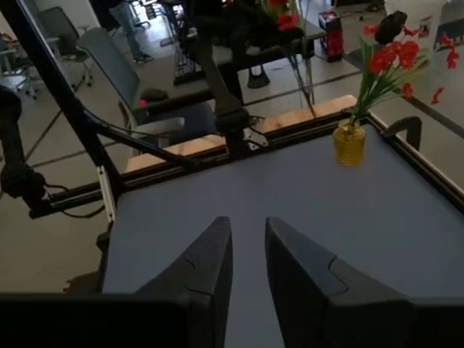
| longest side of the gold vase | 4.0 inches |
